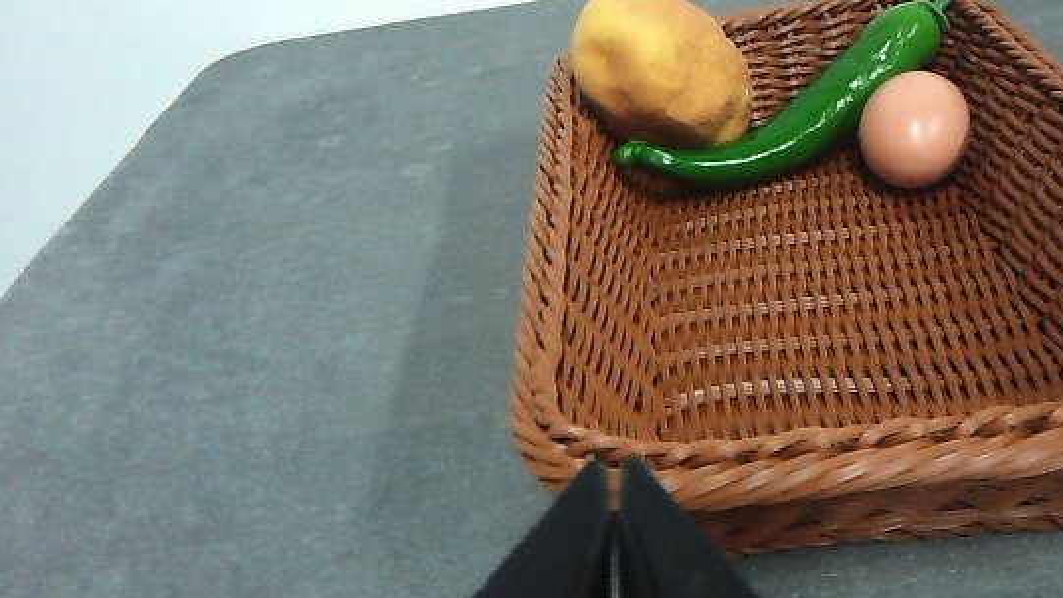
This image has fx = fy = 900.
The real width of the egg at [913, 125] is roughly 4.1 cm.
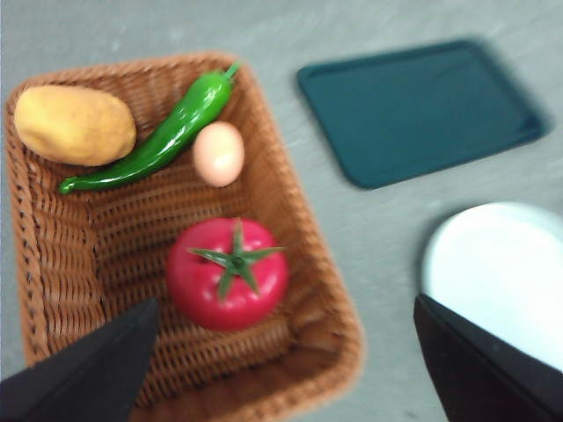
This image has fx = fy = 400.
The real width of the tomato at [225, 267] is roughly 8.2 cm.
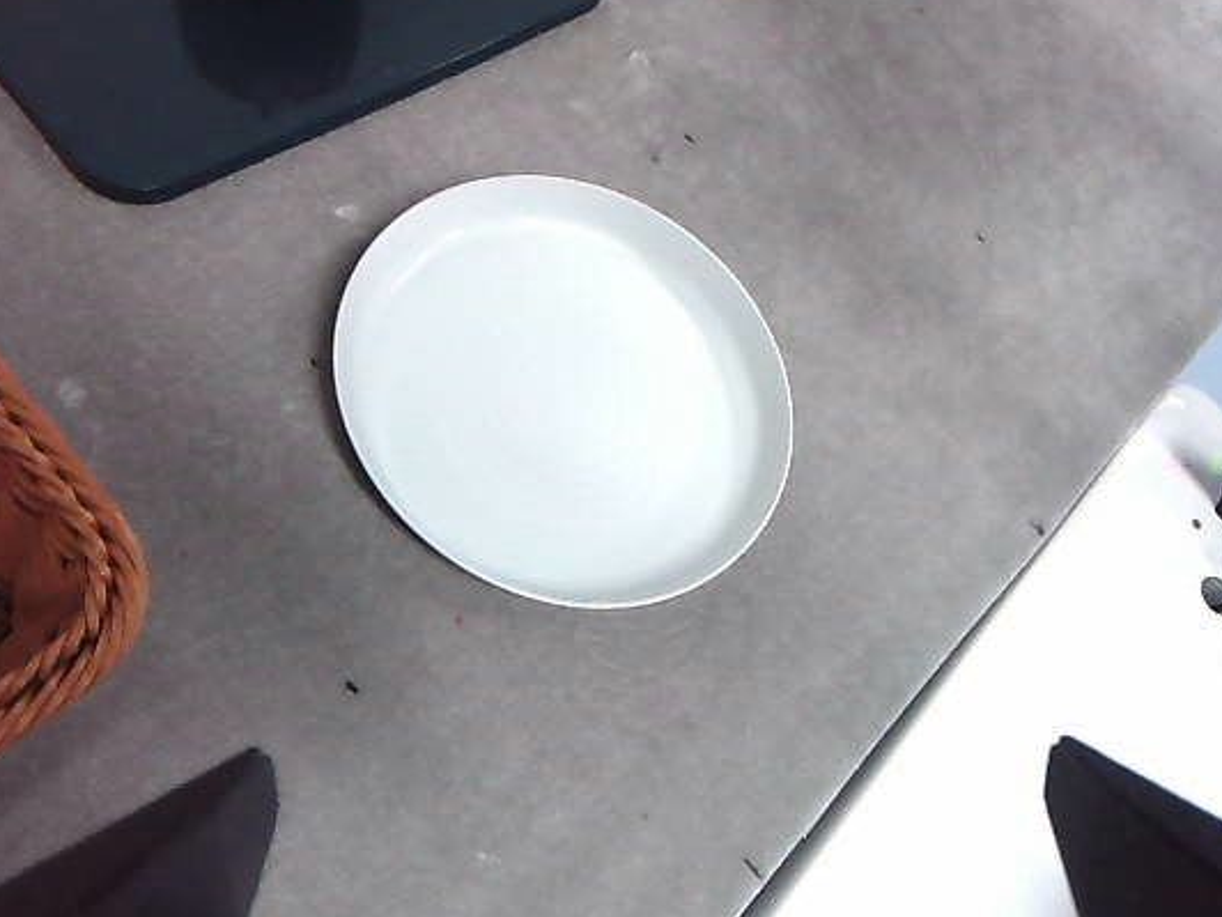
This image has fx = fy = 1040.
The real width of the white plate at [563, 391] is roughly 18.8 cm.
